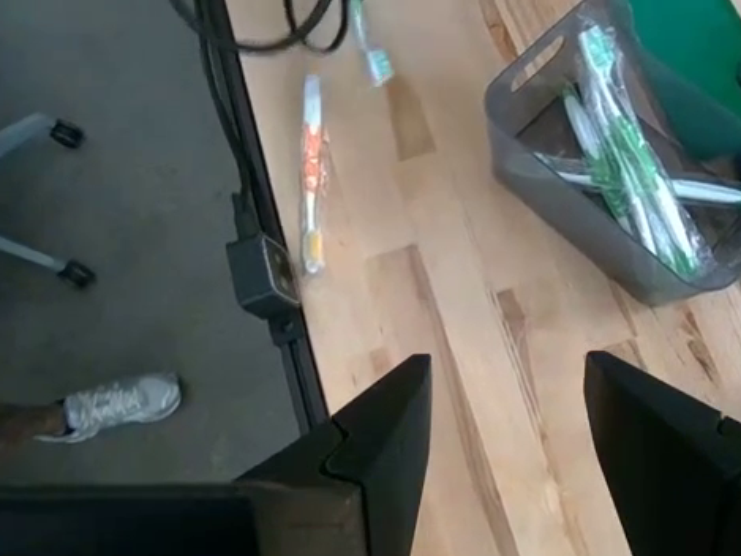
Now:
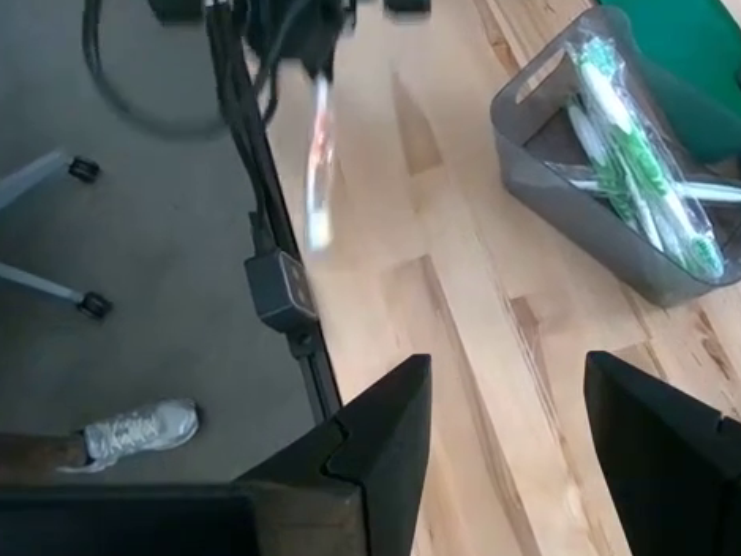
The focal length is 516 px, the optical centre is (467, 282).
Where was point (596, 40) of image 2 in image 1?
[595, 28]
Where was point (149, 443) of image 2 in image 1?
[130, 415]
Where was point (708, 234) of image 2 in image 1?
[699, 235]
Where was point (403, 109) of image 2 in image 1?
[395, 92]
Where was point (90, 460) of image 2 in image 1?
[70, 430]
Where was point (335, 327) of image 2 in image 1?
[318, 316]
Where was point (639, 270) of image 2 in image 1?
[628, 269]
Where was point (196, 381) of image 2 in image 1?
[180, 355]
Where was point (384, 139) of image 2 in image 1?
[375, 122]
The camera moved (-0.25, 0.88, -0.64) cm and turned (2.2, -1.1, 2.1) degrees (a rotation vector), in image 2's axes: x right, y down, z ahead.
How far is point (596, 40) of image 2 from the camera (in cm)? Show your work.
Same point in image 1: (595, 28)
Lens distortion: small
With the camera's turn undone = (595, 28) rotated by (-2.2, 1.1, -2.1) degrees = (594, 46)
Parallax in y = 46 - 40 = 6 px, too small to triangulate
Estimated depth ≈ 37.7 cm
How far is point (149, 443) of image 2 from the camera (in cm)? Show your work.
Same point in image 1: (130, 415)
Lens distortion: small
With the camera's turn undone = (130, 415) rotated by (-2.2, 1.1, -2.1) degrees = (146, 447)
Parallax in y = 447 - 443 = 4 px, too small to triangulate
Estimated depth ≈ 109.9 cm
